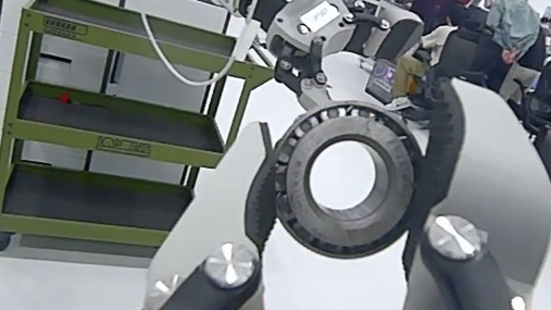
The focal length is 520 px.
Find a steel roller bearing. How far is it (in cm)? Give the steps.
Pixel: (353, 232)
Edge pixels: (328, 254), (358, 103)
Apparent size = sqrt((358 - 328)^2 + (254 - 103)^2) = 154 px
True size ≈ 3.5 cm
Depth = focal length * true size / apparent size = 520 * 3.5 / 154 = 11.8 cm
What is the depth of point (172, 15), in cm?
168.5
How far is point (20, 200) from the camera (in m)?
1.581
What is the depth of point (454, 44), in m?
3.799
